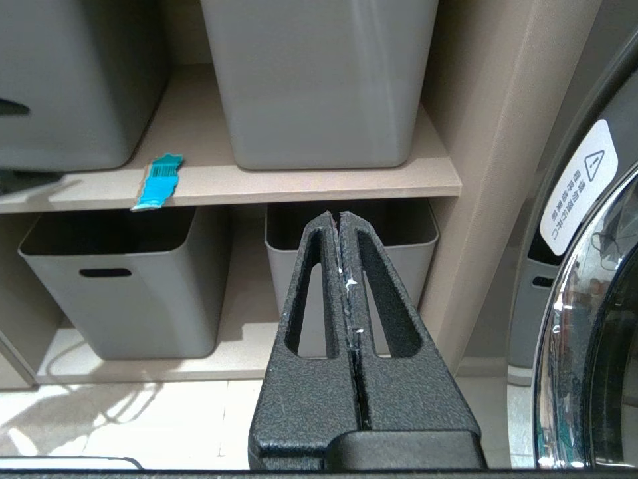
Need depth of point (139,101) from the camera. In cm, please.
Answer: 62.2 cm
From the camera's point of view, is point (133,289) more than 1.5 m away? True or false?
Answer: false
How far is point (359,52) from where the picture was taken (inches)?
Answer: 18.3 in
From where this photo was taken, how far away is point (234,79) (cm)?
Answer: 48.7 cm
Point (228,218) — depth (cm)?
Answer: 101.4 cm
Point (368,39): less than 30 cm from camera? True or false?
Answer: false
